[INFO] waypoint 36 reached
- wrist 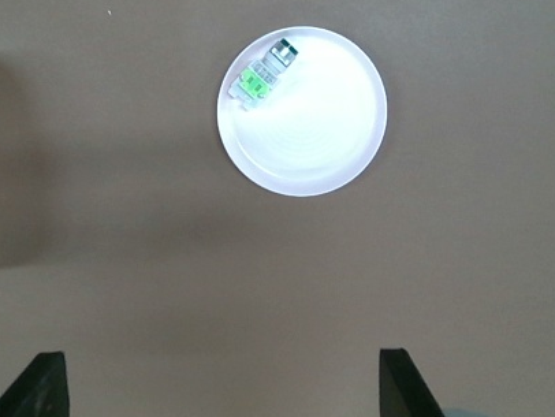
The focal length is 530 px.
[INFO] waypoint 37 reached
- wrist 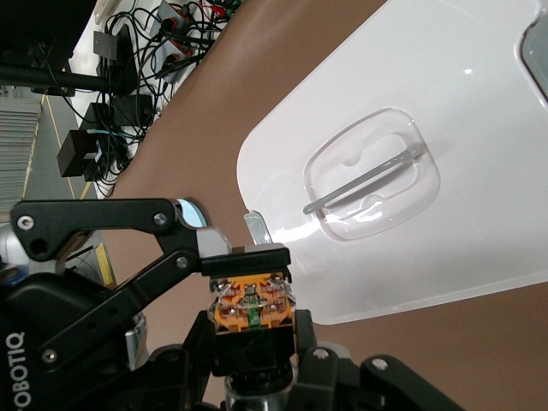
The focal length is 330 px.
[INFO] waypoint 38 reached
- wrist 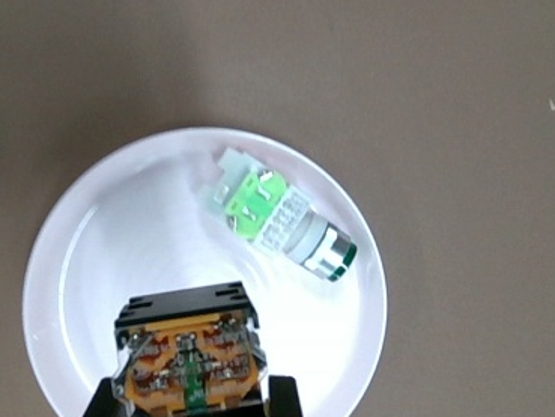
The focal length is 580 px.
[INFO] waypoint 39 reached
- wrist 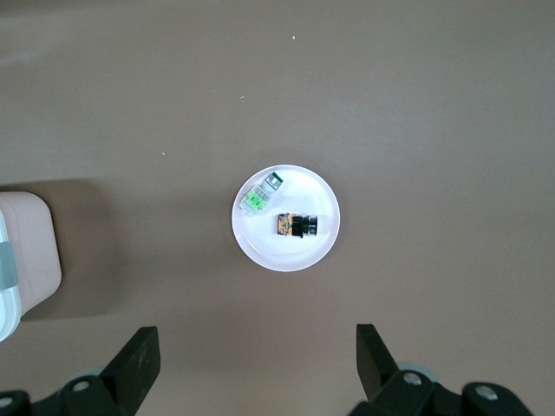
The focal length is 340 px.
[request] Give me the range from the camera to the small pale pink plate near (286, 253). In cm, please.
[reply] 60
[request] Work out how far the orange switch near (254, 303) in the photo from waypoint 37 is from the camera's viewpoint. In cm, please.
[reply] 14
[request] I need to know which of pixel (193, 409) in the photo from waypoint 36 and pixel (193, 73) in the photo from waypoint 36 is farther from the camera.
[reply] pixel (193, 409) in the photo from waypoint 36
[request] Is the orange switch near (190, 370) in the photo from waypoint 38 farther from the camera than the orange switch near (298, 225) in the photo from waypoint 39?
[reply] nope
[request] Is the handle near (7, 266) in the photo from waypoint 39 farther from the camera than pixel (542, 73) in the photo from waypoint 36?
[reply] nope
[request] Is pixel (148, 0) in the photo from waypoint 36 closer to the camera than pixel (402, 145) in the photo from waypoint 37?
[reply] nope
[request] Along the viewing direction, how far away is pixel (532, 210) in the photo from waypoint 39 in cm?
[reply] 58
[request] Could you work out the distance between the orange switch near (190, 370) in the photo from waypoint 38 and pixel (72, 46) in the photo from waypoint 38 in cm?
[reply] 22
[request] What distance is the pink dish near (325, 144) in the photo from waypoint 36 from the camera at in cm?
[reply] 59
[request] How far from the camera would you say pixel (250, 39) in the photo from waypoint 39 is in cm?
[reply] 56
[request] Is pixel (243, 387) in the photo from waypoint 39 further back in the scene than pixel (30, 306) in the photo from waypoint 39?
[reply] yep
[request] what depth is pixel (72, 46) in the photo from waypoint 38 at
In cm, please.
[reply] 29
